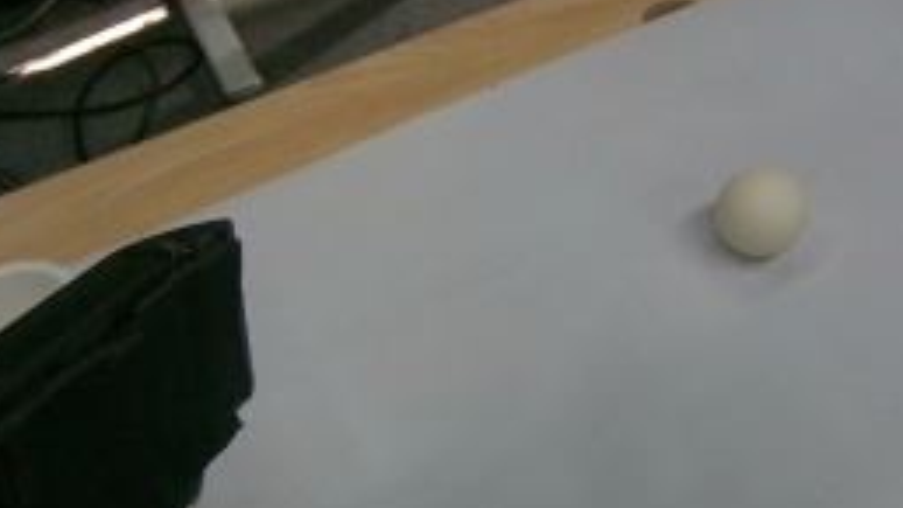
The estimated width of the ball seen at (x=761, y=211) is 4 centimeters.
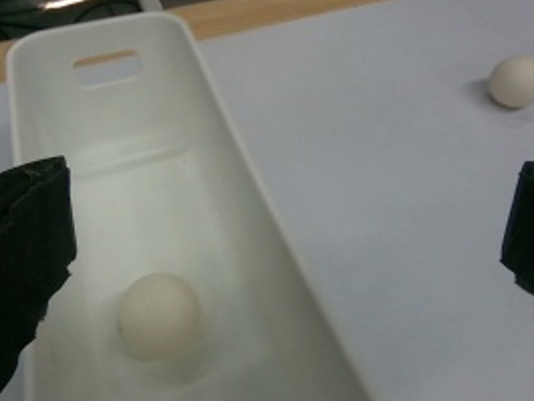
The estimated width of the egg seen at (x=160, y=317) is 4 centimeters.
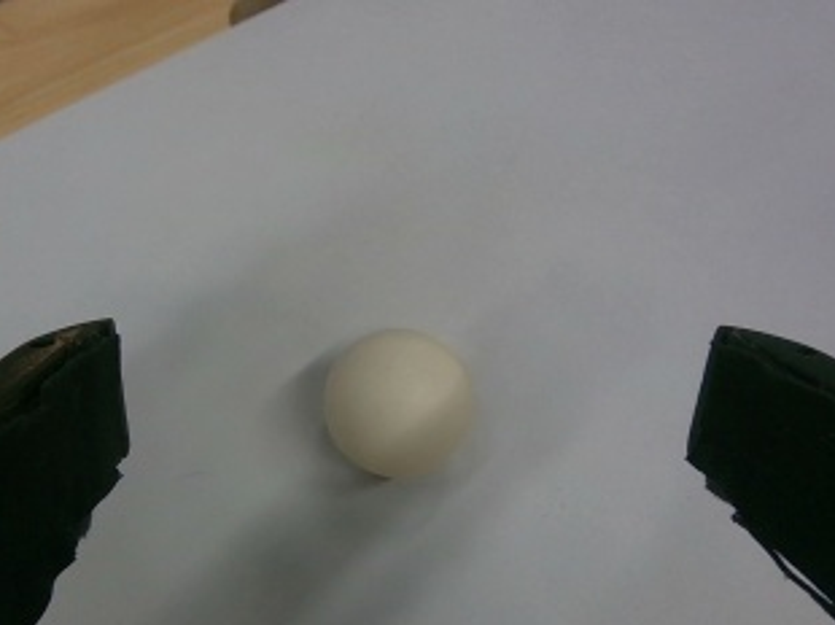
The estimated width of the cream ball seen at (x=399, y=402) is 4 centimeters.
